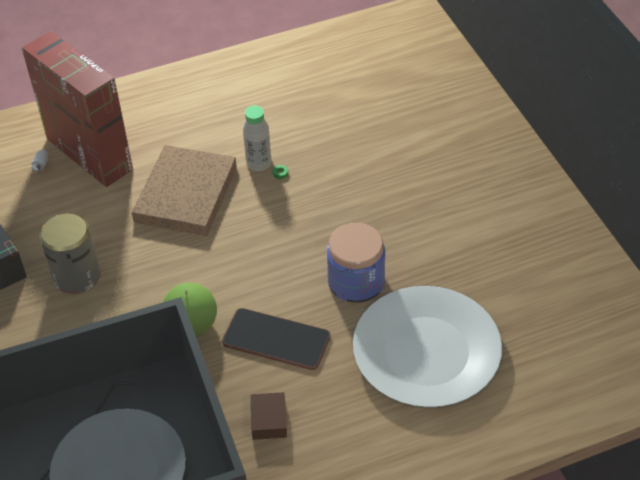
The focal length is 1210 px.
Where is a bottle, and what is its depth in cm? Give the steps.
Location: (256, 139)
Edge pixels: (244, 139), (269, 137)
Size in pixels = sqrt((269 - 244)**2 + (139 - 137)**2) = 25 px
Real size ~ 4.1 cm
Depth = focal length * real size / size in pixels = 1210 * 4.1 / 25 = 198.4 cm
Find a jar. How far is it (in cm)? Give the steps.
Location: (356, 262)
Edge pixels: (356, 223), (356, 302)
Size in pixels = 302 - 223 = 79 px
Real size ~ 11.9 cm
Depth = focal length * real size / size in pixels = 1210 * 11.9 / 79 = 182.3 cm
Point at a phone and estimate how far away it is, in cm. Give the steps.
Location: (276, 338)
Edge pixels: (228, 326), (324, 351)
Size in pixels = sqrt((324 - 228)**2 + (351 - 326)**2) = 99 px
Real size ~ 14.9 cm
Depth = focal length * real size / size in pixels = 1210 * 14.9 / 99 = 182.1 cm
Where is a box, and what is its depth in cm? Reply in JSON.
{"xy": [184, 190], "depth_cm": 195.9}
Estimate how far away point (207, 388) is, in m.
1.595
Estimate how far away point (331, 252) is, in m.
1.778
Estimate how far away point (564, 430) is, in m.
1.677
